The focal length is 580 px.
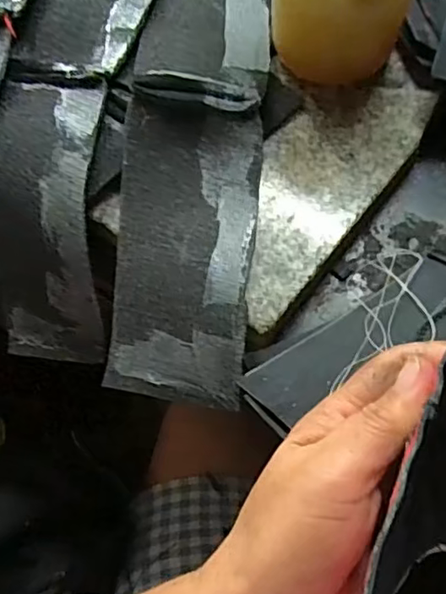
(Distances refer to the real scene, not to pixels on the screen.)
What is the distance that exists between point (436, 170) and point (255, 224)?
4.81 inches

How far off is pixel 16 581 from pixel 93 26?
365 millimetres

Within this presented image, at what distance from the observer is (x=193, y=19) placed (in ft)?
1.207

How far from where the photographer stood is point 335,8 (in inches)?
12.43

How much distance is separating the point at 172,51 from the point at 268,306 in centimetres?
16.1

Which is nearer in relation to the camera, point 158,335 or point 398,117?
point 158,335

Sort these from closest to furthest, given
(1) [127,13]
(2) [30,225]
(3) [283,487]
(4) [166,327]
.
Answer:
(3) [283,487] < (4) [166,327] < (2) [30,225] < (1) [127,13]

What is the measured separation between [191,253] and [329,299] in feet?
0.256

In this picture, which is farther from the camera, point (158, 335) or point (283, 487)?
point (158, 335)

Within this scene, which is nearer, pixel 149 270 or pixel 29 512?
pixel 149 270

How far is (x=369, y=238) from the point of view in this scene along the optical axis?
13.09 inches

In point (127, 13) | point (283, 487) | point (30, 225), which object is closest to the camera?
point (283, 487)

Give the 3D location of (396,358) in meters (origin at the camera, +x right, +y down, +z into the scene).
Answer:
(0.065, 0.023, 0.212)

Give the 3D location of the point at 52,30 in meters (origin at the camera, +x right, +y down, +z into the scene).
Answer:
(-0.099, -0.154, 0.356)

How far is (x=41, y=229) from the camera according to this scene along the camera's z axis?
32.2 cm

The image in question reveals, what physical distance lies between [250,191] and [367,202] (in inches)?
2.54

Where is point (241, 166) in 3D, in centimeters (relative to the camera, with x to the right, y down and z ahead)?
(1.0, -7.1, 32.8)

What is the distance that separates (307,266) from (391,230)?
0.211 ft

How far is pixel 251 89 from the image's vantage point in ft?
1.102

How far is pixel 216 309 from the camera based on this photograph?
291 mm

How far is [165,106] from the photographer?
1.081ft

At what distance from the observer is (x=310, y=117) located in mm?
350

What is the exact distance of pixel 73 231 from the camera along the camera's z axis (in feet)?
1.027
